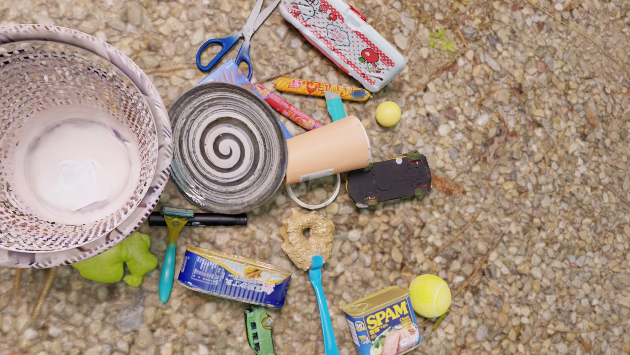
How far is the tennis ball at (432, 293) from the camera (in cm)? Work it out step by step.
Edge pixels: (429, 274), (429, 318)
Physical size across the view: about 6.7 cm
Apparent size = 318 - 274 = 44 px
Focal length: about 450 px
Depth = focal length * physical size / apparent size = 450 * 6.7 / 44 = 68.5 cm
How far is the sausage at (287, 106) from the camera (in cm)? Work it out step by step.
Edge pixels: (253, 85), (319, 127)
Physical size across the view: about 11.8 cm
Apparent size = sqrt((319 - 253)^2 + (127 - 85)^2) = 78 px
Depth = focal length * physical size / apparent size = 450 * 11.8 / 78 = 68.1 cm
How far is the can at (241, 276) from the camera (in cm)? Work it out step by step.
Edge pixels: (181, 265), (287, 290)
Physical size across the view: about 14.5 cm
Apparent size = sqrt((287 - 181)^2 + (290 - 265)^2) = 109 px
Depth = focal length * physical size / apparent size = 450 * 14.5 / 109 = 59.9 cm
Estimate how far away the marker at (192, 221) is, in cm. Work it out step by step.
Edge pixels: (148, 218), (247, 218)
Physical size across the view: about 13.7 cm
Apparent size = 247 - 148 = 99 px
Depth = focal length * physical size / apparent size = 450 * 13.7 / 99 = 62.3 cm
